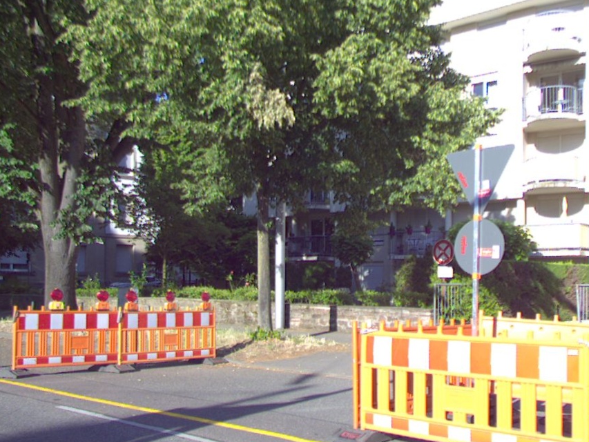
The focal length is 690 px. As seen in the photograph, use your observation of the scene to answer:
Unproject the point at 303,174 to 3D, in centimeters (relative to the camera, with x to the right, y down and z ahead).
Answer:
(18, -90, 1391)

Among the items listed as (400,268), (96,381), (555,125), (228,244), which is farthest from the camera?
(228,244)

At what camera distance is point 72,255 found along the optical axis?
21.4 m

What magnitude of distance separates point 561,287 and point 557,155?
1138 centimetres

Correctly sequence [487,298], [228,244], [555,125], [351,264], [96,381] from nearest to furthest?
1. [96,381]
2. [487,298]
3. [555,125]
4. [351,264]
5. [228,244]

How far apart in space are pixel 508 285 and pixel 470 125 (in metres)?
6.40

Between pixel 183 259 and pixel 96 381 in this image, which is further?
pixel 183 259

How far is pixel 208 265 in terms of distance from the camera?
3676 cm

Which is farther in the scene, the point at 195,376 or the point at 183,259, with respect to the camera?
the point at 183,259

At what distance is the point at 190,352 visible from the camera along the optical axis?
1441 centimetres

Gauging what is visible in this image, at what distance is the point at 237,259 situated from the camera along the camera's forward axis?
36767 mm

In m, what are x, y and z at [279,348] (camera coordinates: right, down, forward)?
(-0.32, 2.61, 14.34)

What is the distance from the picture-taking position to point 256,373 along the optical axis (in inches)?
465

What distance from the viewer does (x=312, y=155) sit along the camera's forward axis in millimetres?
14233

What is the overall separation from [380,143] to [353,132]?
0.60 m

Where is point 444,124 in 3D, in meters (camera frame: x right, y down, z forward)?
(2.73, -1.68, 12.59)

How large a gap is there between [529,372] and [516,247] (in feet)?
70.5

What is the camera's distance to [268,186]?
15076mm

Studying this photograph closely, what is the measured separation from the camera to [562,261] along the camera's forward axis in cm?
2832

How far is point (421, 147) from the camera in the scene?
42.4 ft

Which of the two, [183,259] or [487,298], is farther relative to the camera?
[183,259]

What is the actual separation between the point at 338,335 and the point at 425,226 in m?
17.0

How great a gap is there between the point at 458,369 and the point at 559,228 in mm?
22666
